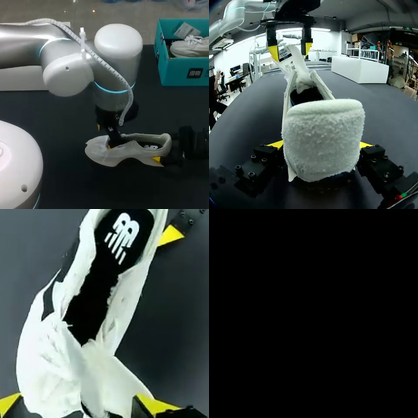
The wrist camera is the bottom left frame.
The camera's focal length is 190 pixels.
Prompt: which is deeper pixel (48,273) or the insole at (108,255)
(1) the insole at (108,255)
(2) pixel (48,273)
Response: 2

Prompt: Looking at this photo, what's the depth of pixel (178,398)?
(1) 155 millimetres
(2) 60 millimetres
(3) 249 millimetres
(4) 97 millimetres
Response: 3

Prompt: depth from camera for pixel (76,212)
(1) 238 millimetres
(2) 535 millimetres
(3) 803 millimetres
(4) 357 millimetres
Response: 1

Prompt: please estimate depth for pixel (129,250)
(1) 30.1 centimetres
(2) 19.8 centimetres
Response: 2

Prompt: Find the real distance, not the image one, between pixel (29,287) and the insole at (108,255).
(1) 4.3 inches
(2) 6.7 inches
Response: 1

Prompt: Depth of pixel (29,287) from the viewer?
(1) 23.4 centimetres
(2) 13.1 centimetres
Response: 1

